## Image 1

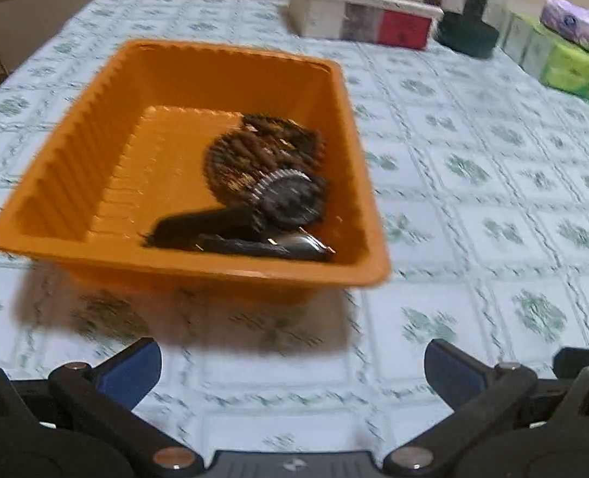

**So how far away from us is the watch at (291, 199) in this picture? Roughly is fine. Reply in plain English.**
Roughly 25 cm from the viewpoint.

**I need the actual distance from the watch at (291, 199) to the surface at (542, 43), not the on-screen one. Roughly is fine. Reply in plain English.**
I get 67 cm.

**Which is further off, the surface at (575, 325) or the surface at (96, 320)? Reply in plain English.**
The surface at (575, 325).

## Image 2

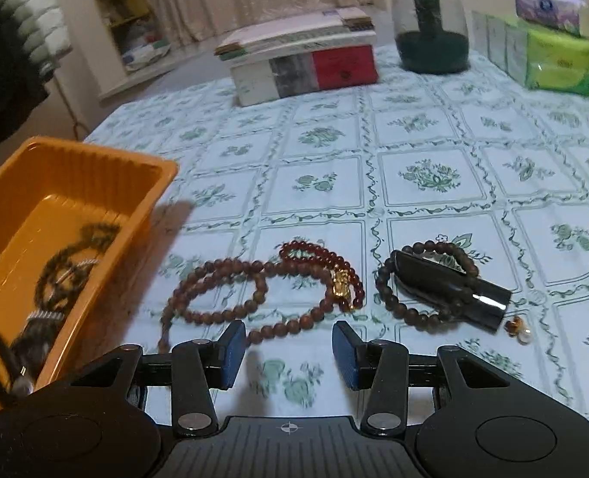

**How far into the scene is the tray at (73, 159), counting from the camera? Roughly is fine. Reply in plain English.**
Looks like 27 cm.

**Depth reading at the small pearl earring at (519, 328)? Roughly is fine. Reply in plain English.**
14 cm from the camera.

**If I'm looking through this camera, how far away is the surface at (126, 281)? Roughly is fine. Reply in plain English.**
That's 25 cm.

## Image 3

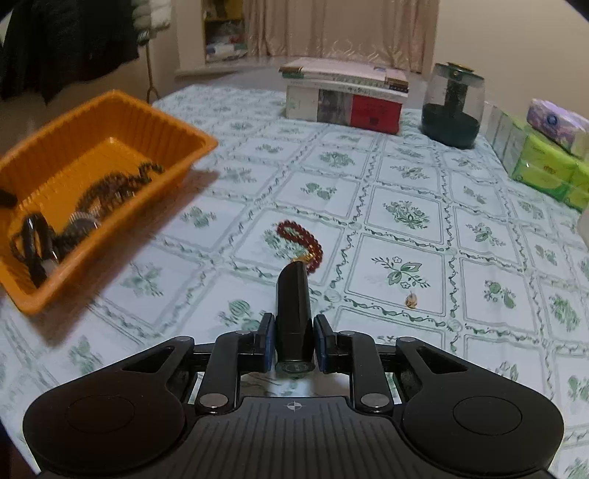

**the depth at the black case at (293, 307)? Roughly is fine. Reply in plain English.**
14 cm.

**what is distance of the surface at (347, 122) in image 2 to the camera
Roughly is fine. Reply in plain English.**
It's roughly 35 cm from the lens.

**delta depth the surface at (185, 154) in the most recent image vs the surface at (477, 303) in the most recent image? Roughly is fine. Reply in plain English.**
11 cm.

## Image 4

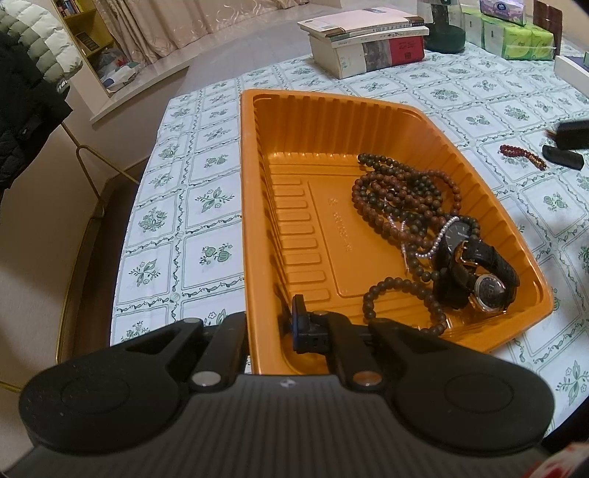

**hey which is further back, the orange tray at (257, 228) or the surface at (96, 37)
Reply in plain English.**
The surface at (96, 37) lies farther out.

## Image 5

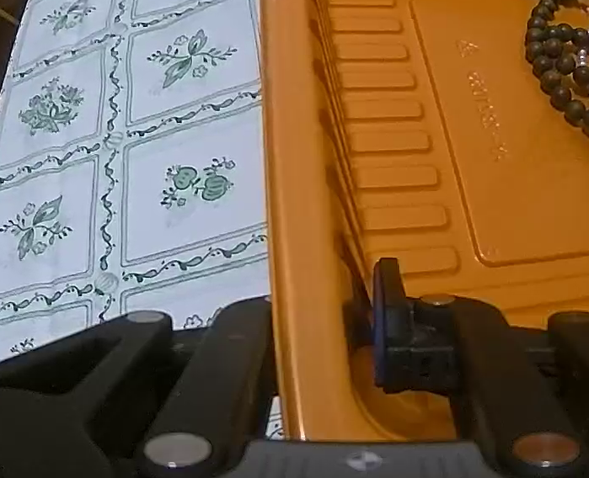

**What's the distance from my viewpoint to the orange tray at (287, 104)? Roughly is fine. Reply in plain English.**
Depth: 14 cm.

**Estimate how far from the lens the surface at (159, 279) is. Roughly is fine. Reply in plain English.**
About 28 cm from the camera.

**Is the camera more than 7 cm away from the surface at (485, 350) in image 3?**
Yes

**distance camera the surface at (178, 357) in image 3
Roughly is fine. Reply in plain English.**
Roughly 7 cm from the viewpoint.

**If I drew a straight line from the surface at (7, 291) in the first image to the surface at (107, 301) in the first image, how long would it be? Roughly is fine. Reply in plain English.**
8 cm

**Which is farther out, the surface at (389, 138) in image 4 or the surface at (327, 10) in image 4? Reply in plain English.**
The surface at (327, 10) in image 4 is more distant.

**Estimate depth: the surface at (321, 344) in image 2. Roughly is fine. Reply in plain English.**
Somewhere near 17 cm.

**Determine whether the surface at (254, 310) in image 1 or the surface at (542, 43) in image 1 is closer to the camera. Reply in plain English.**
The surface at (254, 310) in image 1 is the nearer one.

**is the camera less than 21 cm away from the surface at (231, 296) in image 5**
No

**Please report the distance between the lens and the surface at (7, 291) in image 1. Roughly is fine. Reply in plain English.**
22 cm.

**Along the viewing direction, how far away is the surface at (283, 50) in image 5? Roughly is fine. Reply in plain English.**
It's about 15 cm away.

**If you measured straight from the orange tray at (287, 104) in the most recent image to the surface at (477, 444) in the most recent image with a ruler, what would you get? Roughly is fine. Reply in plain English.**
Estimated: 9 cm.

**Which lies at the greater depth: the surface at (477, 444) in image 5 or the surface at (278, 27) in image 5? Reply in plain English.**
The surface at (278, 27) in image 5 is more distant.

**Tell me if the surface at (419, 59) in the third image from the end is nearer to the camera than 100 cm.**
No

